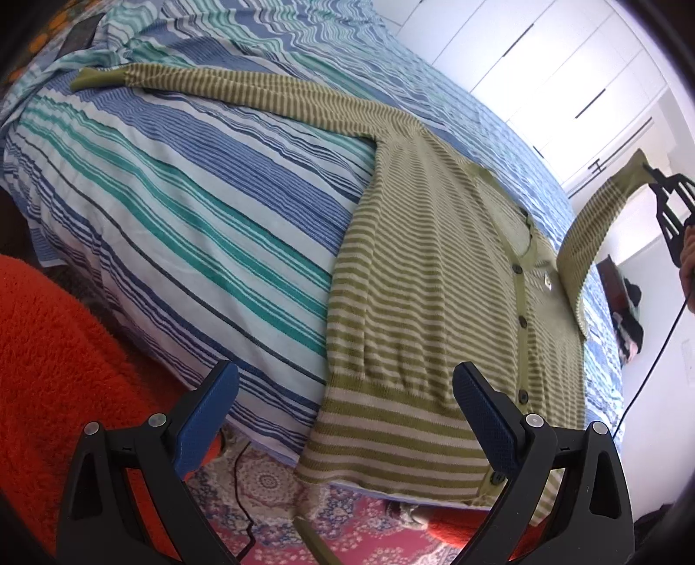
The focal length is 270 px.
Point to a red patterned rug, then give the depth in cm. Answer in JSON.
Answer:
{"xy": [278, 487], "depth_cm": 44.3}

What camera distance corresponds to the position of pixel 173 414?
65 millimetres

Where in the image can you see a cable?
(236, 485)

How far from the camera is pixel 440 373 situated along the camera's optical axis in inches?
6.43

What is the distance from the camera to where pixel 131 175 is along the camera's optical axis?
12.7cm

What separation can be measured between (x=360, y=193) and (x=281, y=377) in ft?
0.52

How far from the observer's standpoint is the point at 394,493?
144mm

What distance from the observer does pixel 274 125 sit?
0.730 feet

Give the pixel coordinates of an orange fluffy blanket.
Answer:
[57,348]

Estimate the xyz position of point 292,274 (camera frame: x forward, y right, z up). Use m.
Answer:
(0.154, -0.029, 0.008)

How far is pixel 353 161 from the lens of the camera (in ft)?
0.78

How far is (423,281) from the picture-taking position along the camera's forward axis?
0.19 metres

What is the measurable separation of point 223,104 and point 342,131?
0.13m

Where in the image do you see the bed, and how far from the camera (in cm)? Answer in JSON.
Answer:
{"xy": [183, 209], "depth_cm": 13.7}

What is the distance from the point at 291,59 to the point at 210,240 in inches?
15.49

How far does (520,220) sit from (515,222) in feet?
0.12

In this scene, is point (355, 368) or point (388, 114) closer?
point (355, 368)

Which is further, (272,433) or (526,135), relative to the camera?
(526,135)

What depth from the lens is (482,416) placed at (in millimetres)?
78

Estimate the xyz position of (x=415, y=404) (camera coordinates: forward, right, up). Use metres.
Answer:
(0.153, 0.046, -0.074)

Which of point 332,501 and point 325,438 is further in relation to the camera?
point 332,501
